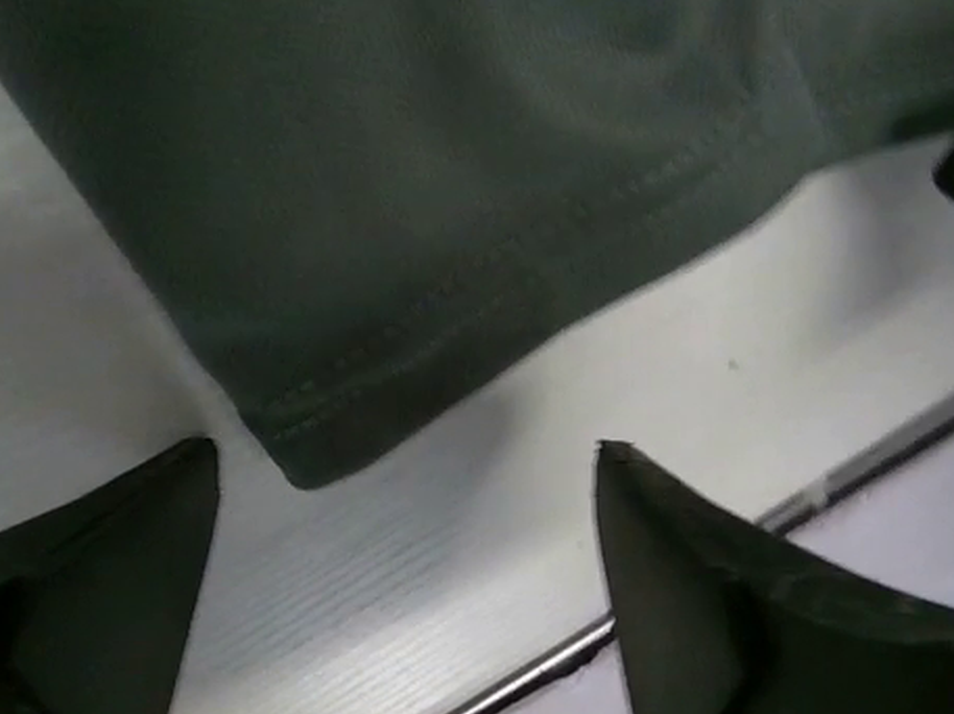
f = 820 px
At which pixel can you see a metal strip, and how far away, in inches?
x=495, y=698, 9.2 in
